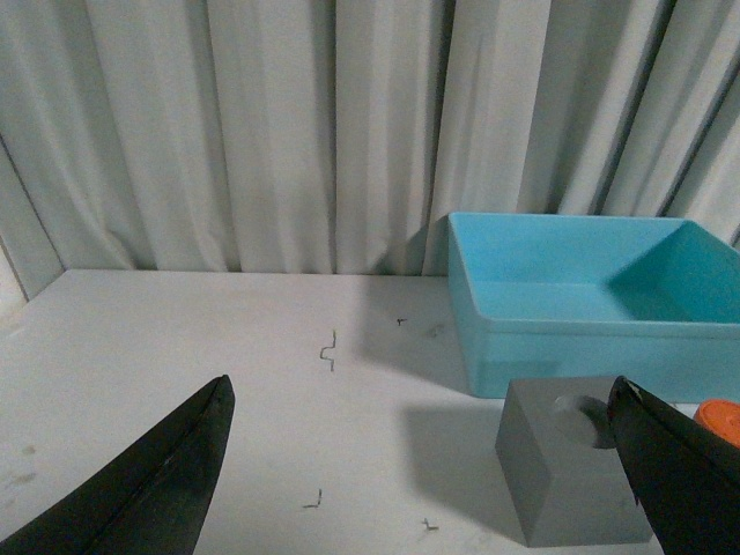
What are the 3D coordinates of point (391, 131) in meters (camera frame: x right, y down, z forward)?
(0.026, -0.179, 0.541)

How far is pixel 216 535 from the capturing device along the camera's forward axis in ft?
1.11

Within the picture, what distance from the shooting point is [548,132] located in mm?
561

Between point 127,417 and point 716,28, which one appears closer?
point 127,417

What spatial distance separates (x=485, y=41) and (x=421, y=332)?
32.3 centimetres

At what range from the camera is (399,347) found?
52.6 cm

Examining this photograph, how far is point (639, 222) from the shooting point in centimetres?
59.4

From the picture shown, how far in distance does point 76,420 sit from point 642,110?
69.2 cm

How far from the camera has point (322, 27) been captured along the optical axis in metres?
0.49

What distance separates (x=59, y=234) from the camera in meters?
0.62

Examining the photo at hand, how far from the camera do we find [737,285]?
51.3cm

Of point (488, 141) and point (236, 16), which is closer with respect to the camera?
point (236, 16)

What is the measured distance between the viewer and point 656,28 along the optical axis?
1.638 ft

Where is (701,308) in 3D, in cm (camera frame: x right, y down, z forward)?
(40.8, 2.9, 56.3)

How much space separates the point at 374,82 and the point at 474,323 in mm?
284

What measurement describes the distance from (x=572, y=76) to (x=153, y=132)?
1.613 ft

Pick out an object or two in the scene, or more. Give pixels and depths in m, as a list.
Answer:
- table (174,337): 0.535 m

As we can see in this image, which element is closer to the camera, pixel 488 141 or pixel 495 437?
pixel 495 437
